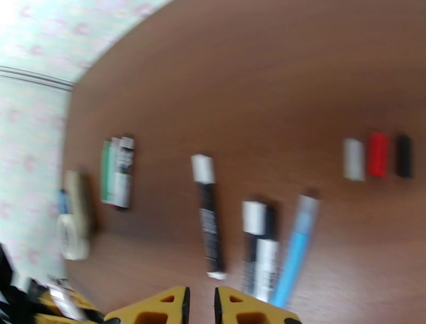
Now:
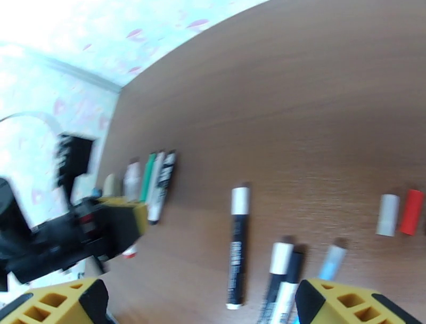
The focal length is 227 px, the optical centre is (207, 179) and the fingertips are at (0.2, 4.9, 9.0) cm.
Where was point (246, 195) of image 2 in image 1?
[209, 165]
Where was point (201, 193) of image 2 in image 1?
[164, 170]
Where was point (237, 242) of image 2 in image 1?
[207, 211]
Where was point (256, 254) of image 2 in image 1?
[229, 219]
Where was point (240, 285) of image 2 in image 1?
[218, 252]
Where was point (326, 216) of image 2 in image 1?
[291, 169]
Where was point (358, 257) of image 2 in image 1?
[332, 204]
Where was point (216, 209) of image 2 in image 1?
[182, 183]
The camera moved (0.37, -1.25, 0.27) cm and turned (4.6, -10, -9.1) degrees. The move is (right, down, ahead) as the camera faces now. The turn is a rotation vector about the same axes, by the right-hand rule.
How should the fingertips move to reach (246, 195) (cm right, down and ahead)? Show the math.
In image 1: (209, 165)
Lens distortion: small, but there's too little parallax to triangulate reliably
Depth ~ 25.8 cm
Right of the camera = (x - centre x) * depth / focal length = (246 - 207) * 25.8 / 227 = 4.4 cm
Down from the camera = (y - centre y) * depth / focal length = (195 - 179) * 25.8 / 227 = 1.8 cm
From the fingertips = (right, down, depth) - fingertips = (4.4, 1.8, 25.8) - (0.2, 4.9, 9.0) = (4.2, -3.1, 16.8) cm
Would closing now pinch that exact spot? no
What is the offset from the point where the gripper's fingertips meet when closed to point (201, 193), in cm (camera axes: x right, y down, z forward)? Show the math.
In image 1: (164, 170)
Lens distortion: small
Corrected for the turn = (164, 170) rotated by (-4.6, 10, 9.1) degrees = (204, 185)
Parallax in y = 185 - 193 = -8 px, too small to triangulate
Depth ~ 32.4 cm
Right of the camera = (x - centre x) * depth / focal length = (201 - 207) * 32.4 / 227 = -0.9 cm
Down from the camera = (y - centre y) * depth / focal length = (193 - 179) * 32.4 / 227 = 2.0 cm
From the fingertips = (right, down, depth) - fingertips = (-0.9, 2.0, 32.4) - (0.2, 4.9, 9.0) = (-1.1, -2.9, 23.4) cm
Would closing now pinch that exact spot? no
